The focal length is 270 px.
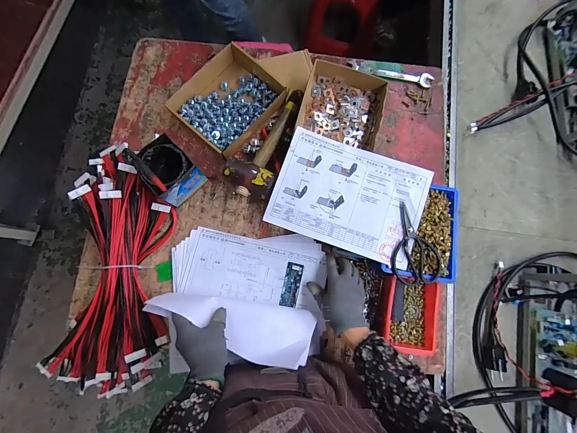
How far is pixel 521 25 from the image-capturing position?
69.3 cm

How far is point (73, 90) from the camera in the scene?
1.40 m

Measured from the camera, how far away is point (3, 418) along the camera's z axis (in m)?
1.11

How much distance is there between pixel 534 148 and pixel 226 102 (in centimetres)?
76.0

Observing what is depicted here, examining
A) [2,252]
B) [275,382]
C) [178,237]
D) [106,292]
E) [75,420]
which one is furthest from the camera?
[2,252]

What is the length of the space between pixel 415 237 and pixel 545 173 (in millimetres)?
433

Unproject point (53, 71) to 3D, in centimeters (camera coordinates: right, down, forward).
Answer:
(-116.2, -71.8, 131.1)

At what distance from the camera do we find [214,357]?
41.6cm

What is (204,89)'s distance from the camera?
0.62m

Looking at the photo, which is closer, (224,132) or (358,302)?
(358,302)

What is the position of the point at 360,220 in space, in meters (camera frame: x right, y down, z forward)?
(0.145, 0.007, 0.533)

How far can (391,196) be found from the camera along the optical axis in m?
0.54

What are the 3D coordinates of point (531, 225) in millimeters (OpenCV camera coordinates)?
(572, 21, 623)

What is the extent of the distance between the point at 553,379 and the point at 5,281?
1957 millimetres

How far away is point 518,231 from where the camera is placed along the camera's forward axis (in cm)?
62.3

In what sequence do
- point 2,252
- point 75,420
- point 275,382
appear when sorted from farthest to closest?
point 2,252, point 75,420, point 275,382

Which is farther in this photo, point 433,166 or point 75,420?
point 75,420

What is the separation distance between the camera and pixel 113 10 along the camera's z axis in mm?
1365

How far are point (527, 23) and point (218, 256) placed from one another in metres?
0.98

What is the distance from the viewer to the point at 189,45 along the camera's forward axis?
66.1 cm

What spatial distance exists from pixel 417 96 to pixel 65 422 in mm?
1754

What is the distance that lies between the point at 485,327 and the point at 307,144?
0.55 m
